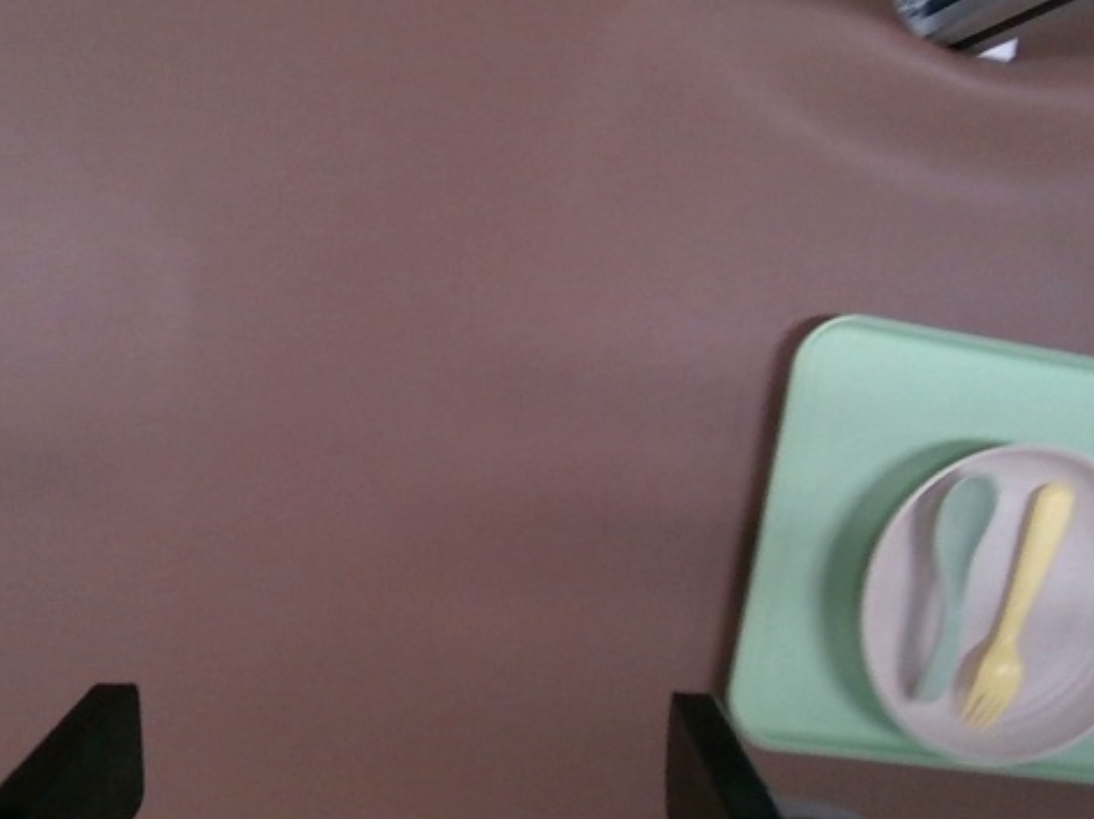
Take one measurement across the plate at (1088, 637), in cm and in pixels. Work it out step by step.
Physical span ≈ 19.6 cm
Opposite edges: (1012, 446), (1012, 762)
Apparent span = 762 - 446 = 316 px
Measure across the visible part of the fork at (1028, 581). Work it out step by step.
Physical span ≈ 15.9 cm
Opposite edges: (980, 728), (1062, 483)
Apparent span = sqrt((1062 - 980)^2 + (728 - 483)^2) = 258 px
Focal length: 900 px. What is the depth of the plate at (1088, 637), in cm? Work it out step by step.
Depth = focal length * physical span / apparent span = 900 * 19.6 / 316 = 55.8 cm
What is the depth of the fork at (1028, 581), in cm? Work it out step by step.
Depth = focal length * physical span / apparent span = 900 * 15.9 / 258 = 55.5 cm
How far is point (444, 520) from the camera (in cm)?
51.5
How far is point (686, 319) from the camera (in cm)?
52.4
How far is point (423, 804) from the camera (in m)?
0.53
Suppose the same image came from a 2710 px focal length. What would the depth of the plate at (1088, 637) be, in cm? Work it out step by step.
Depth = focal length * physical span / apparent span = 2710 * 19.6 / 316 = 168.1 cm
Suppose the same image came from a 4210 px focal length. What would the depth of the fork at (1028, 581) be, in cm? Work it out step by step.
Depth = focal length * physical span / apparent span = 4210 * 15.9 / 258 = 259.5 cm
